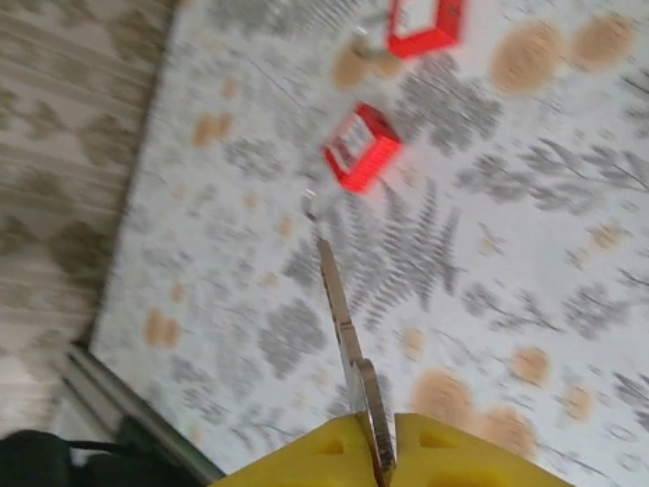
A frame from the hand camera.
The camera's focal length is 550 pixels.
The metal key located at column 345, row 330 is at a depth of 4 inches.
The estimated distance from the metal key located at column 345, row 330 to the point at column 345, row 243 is 11 inches.
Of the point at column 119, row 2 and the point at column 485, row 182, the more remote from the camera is the point at column 119, row 2.
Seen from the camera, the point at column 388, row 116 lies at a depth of 14 inches.
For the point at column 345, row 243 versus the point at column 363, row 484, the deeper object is the point at column 345, row 243.
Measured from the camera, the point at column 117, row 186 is 29 inches away.
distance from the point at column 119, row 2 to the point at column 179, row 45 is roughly 5 inches
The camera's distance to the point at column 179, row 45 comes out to 26 inches.
